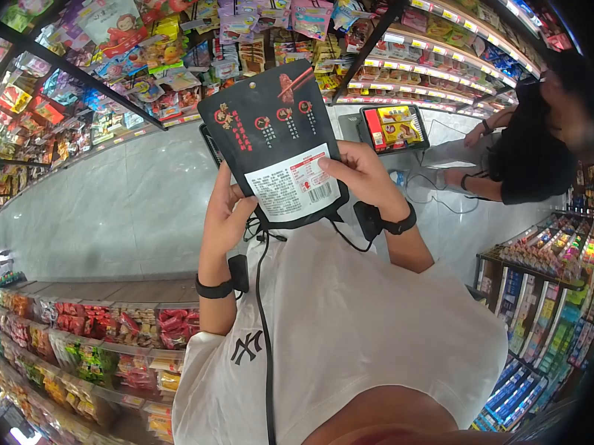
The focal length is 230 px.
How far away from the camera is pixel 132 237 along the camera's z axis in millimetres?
1305

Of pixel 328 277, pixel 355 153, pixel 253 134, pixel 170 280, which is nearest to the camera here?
pixel 253 134

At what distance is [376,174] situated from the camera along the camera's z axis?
0.298 m

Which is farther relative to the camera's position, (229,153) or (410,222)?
(410,222)

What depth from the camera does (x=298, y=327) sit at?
244 mm

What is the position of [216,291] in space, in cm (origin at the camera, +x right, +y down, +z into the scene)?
(-12.7, 11.1, 33.6)

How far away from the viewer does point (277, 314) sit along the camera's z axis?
0.898 feet

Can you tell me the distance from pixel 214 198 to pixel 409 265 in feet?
1.109

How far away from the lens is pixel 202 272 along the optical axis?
0.321 m

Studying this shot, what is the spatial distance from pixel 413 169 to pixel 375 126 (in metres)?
0.405

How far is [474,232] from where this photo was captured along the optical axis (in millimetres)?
1420

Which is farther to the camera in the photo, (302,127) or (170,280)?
(170,280)

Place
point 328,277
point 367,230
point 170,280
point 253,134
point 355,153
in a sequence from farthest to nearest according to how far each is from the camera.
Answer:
point 170,280 → point 367,230 → point 328,277 → point 355,153 → point 253,134

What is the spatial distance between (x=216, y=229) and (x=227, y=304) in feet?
0.461

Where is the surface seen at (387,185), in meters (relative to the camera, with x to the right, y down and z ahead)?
(0.131, -0.052, 0.306)

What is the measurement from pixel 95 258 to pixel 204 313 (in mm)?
1668

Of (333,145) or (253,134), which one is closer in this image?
(253,134)

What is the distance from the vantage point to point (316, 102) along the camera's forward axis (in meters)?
0.269

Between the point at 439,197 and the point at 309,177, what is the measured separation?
1.493m

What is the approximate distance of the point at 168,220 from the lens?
136.2cm

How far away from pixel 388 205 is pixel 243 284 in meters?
0.272

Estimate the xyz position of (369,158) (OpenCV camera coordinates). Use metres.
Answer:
(0.102, -0.087, 0.297)

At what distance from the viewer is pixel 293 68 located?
241 mm
